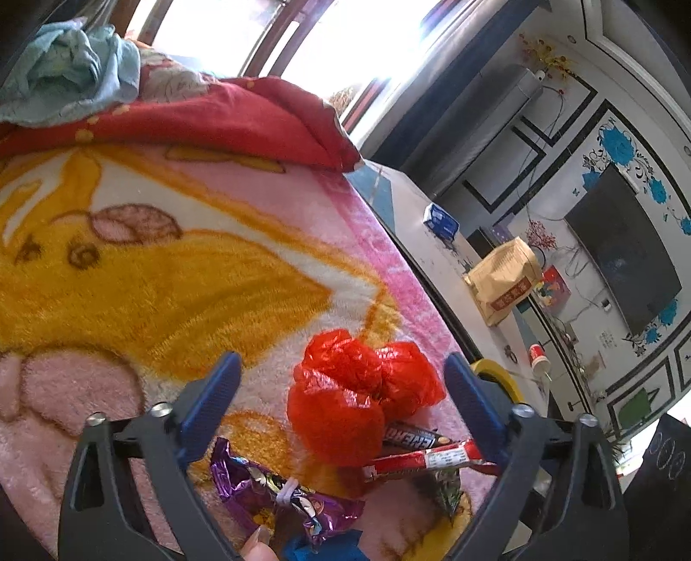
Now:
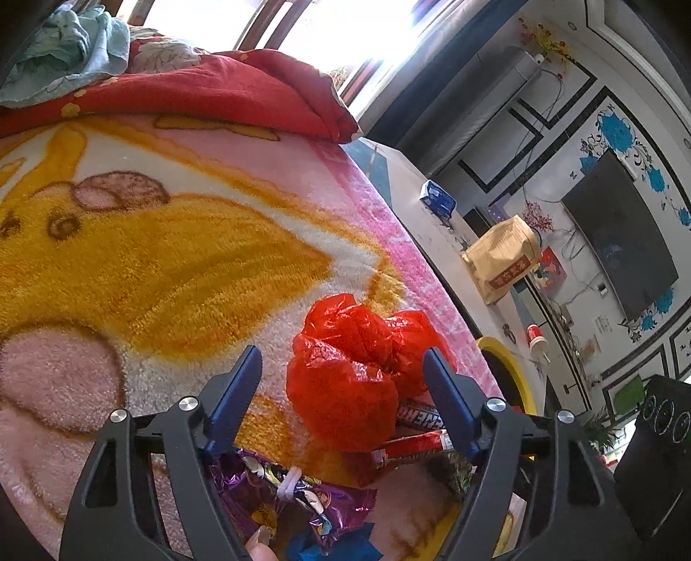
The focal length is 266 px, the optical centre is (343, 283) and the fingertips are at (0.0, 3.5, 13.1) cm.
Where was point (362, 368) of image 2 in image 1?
[352, 395]
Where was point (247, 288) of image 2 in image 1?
[254, 320]
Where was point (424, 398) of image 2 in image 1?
[413, 420]
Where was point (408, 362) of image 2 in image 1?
[396, 390]
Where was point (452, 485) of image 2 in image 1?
[439, 501]
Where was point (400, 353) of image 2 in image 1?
[389, 382]
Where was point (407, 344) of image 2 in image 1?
[396, 374]
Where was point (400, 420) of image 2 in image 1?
[390, 441]
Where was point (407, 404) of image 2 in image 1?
[397, 426]
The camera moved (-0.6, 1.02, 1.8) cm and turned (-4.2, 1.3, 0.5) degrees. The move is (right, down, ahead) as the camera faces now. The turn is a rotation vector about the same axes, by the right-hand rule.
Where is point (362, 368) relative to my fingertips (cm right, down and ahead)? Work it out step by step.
Same point in image 1: (352, 395)
Lens distortion: small
Without the rotation = (352, 395) rotated by (4.2, -1.3, -0.5) degrees = (347, 373)
Shift in x = 347 - 362 = -15 px
Pixels from centre = 347 - 343 = 4 px
Depth = (focal length * move right - pixels from centre * move ahead) / shift = (266 * (-0.6) - 4 * 1.8) / (-15) = (-159.6 - 7.2) / (-15) = -166.8 / (-15) = 11.1 cm
Right of the camera ~ 0.8 cm
Down from the camera ~ 3.7 cm
From the fingertips = (right, down, depth) - fingertips = (0.8, 3.7, 11.1) - (0.0, 3.5, 13.1) = (0.8, 0.2, -2.0) cm
Between the fingers? yes
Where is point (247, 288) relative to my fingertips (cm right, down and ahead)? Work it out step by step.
Same point in image 1: (254, 320)
Lens distortion: too large to triangulate
Depth by eye ~ 15.5 cm
Right of the camera ~ -5.9 cm
Down from the camera ~ 0.3 cm
From the fingertips = (right, down, depth) - fingertips = (-5.9, 0.3, 15.5) - (0.0, 3.5, 13.1) = (-5.9, -3.2, 2.4) cm
Between the fingers? no
